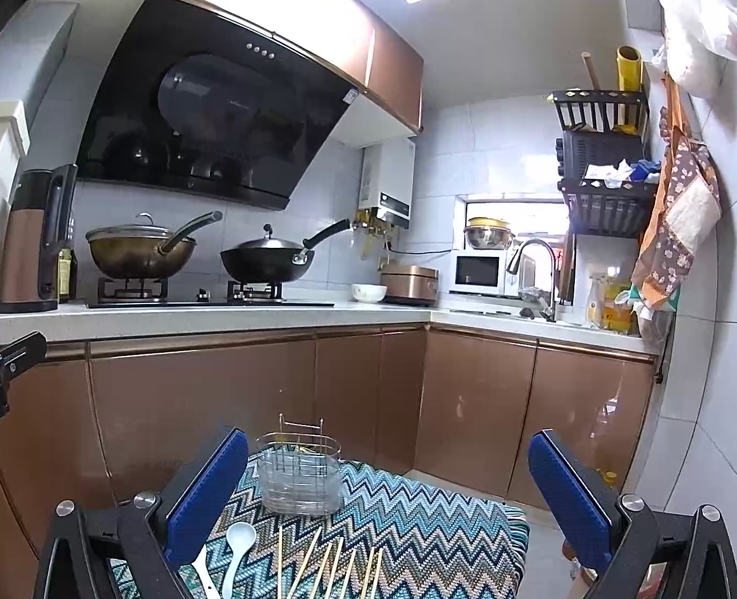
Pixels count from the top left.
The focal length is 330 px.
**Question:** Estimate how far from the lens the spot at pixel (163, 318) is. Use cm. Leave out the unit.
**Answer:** 52.2

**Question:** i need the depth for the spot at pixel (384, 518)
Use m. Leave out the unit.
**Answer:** 0.487

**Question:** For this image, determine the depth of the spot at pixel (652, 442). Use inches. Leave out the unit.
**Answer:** 24.5

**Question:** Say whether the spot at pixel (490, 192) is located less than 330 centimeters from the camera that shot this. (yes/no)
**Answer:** yes

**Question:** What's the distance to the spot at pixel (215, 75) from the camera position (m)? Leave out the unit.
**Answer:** 0.713

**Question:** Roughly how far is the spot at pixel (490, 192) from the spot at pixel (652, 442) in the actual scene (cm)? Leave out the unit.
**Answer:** 151.9

